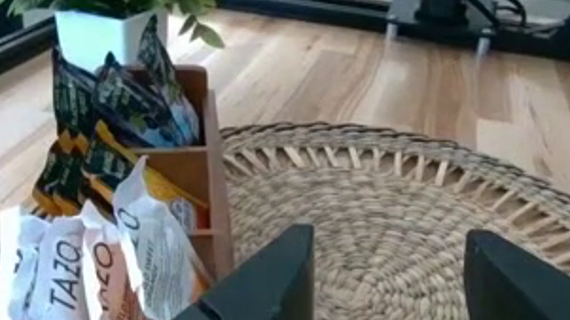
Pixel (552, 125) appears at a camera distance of 505 millimetres.
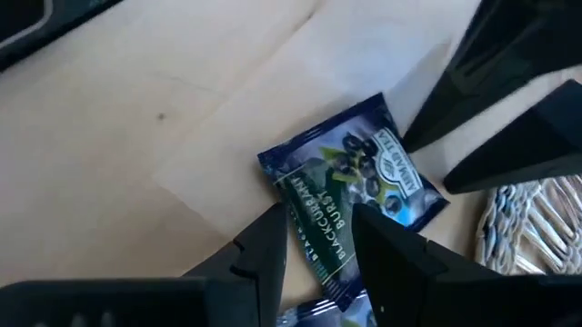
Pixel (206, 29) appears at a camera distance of 108 millimetres.
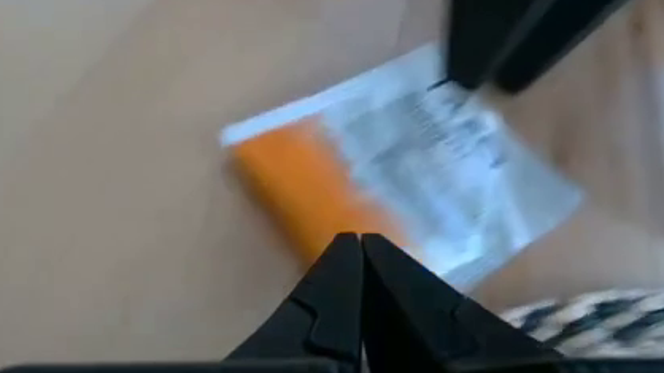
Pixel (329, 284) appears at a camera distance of 79 millimetres.
